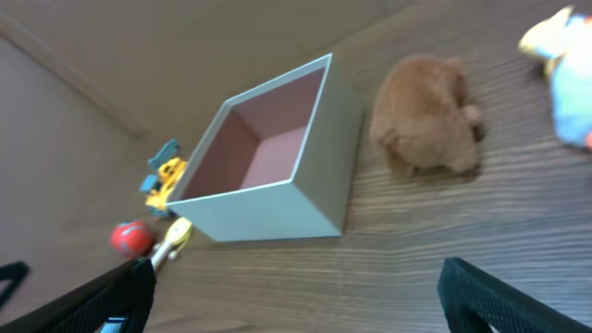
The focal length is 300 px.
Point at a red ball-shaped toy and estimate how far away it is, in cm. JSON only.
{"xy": [132, 236], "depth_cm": 46.5}
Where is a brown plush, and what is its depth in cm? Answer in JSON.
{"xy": [426, 117], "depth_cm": 24.3}
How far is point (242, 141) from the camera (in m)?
0.467
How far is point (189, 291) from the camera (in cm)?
36.3
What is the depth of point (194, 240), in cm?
42.9
